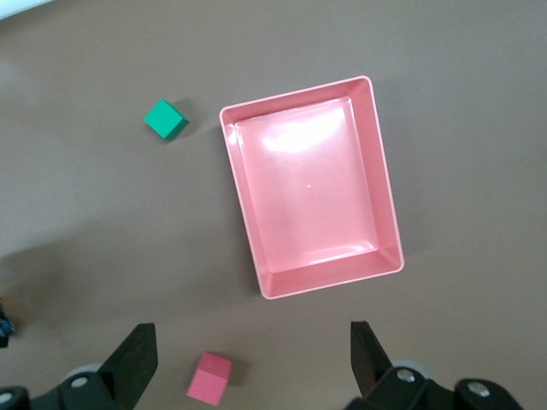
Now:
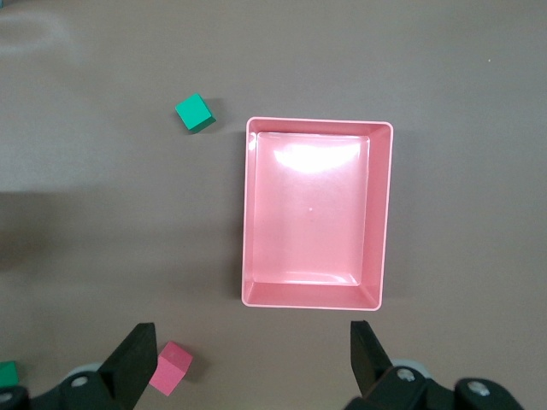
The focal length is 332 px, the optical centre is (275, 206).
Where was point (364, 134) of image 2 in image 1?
[343, 95]
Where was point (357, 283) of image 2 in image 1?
[375, 247]
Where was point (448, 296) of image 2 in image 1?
[471, 237]
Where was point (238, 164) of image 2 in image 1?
[224, 160]
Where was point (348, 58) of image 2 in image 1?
[306, 20]
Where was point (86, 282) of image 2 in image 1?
[108, 316]
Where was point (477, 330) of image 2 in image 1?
[509, 264]
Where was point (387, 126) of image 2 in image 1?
[364, 80]
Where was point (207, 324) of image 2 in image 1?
[236, 326]
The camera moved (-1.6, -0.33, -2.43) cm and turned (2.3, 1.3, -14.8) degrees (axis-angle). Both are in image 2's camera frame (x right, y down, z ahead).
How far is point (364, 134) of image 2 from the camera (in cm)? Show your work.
Same point in image 1: (343, 95)
Lens distortion: small
Corrected for the turn = (343, 95) rotated by (-2.3, -1.3, 14.8) degrees = (358, 130)
Shift in x = 358 - 364 = -6 px, too small to triangulate
Depth ≈ 62.8 cm
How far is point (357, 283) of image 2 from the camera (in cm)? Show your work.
Same point in image 1: (375, 247)
Lens distortion: small
Corrected for the turn = (375, 247) rotated by (-2.3, -1.3, 14.8) degrees = (352, 283)
Shift in x = 352 - 357 = -5 px, too small to triangulate
Depth ≈ 66.8 cm
